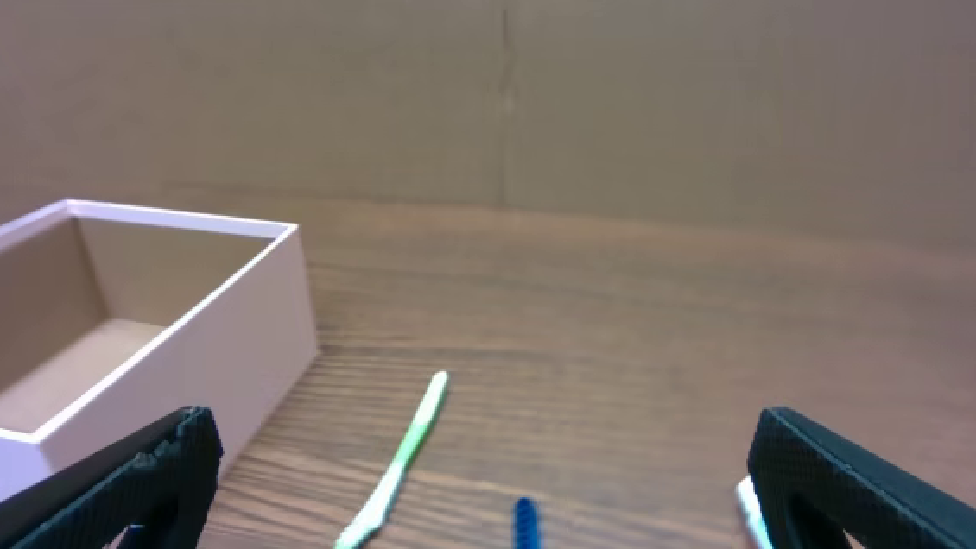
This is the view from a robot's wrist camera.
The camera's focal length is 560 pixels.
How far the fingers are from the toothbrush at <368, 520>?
Approx. 21.6 cm.
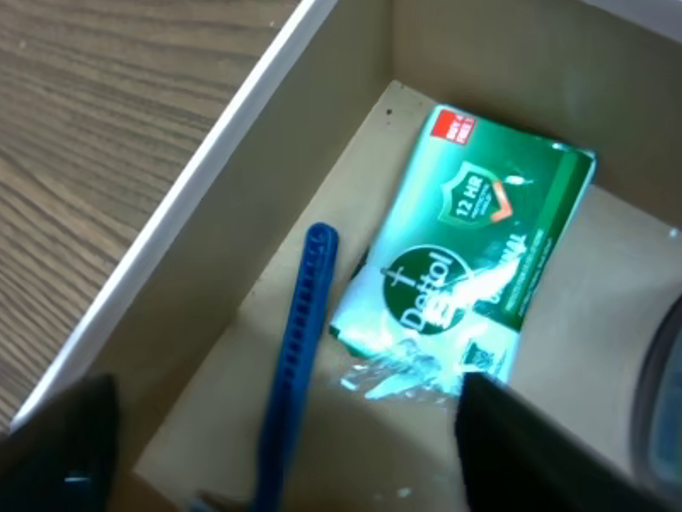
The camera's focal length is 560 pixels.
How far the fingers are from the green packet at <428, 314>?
Approx. 9.0 cm.
